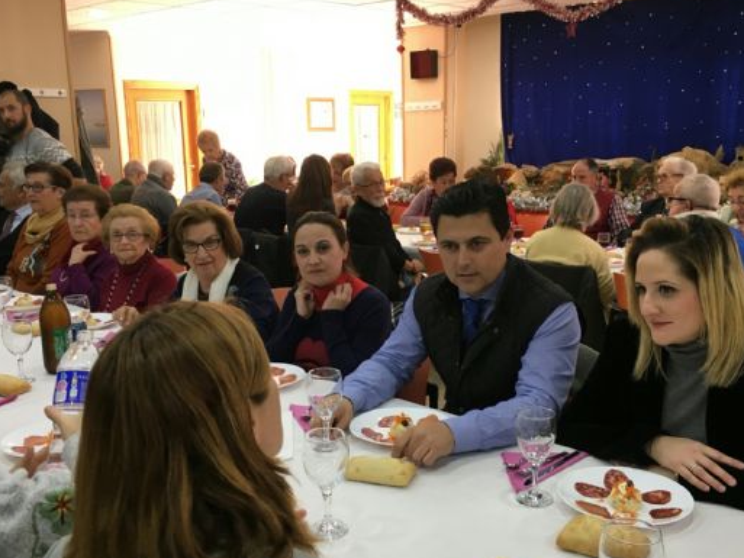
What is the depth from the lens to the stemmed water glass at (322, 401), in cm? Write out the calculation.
Edge pixels: (324, 366), (324, 427)
Actual size across the view ≈ 16.3 cm
Size in the image = 427 - 366 = 61 px
Focal length ≈ 750 px
Distance from the camera = focal length · actual size / size in the image = 750 · 16.3 / 61 = 200.4 cm
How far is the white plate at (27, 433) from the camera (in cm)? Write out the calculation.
Edge pixels: (0, 443), (60, 437)
Actual size across the view ≈ 15.7 cm
Size in the image = √((60 - 0)² + (443 - 437)²) = 60 px
Distance from the camera = focal length · actual size / size in the image = 750 · 15.7 / 60 = 196.2 cm
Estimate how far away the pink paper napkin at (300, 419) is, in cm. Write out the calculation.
Edge pixels: (295, 403), (305, 432)
Actual size across the view ≈ 8.4 cm
Size in the image = √((305 - 295)² + (432 - 403)²) = 31 px
Distance from the camera = focal length · actual size / size in the image = 750 · 8.4 / 31 = 203.2 cm
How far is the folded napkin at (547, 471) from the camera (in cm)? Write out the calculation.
Edge pixels: (511, 487), (585, 454)
Actual size across the view ≈ 19.2 cm
Size in the image = √((585 - 511)² + (487 - 454)²) = 81 px
Distance from the camera = focal length · actual size / size in the image = 750 · 19.2 / 81 = 177.8 cm
